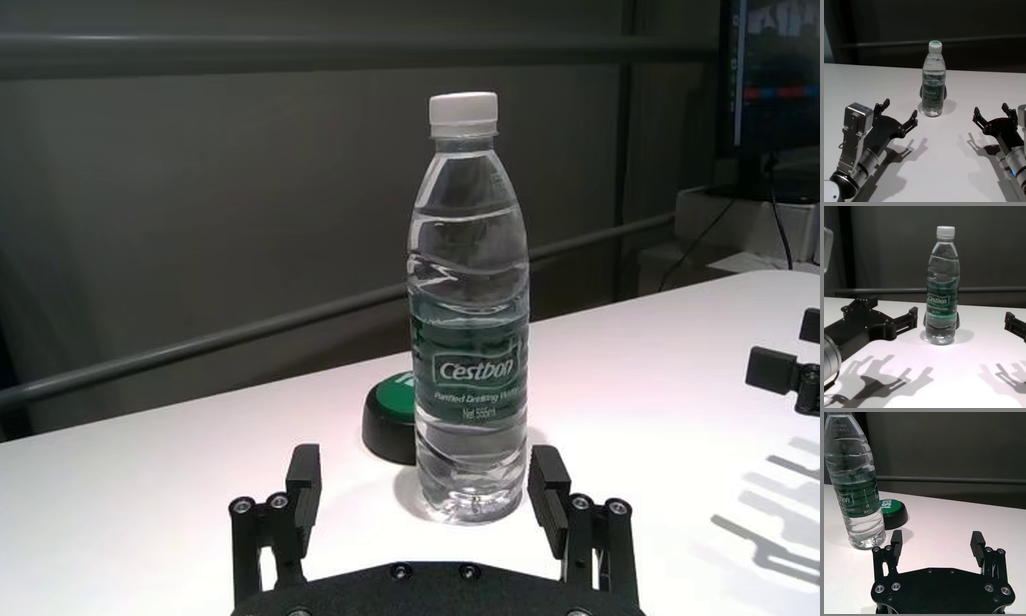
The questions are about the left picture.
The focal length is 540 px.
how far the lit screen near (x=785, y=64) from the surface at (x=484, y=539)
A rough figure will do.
1002 mm

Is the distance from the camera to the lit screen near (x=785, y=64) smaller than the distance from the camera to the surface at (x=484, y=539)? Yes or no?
No

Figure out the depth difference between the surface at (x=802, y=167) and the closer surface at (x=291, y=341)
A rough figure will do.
231 mm

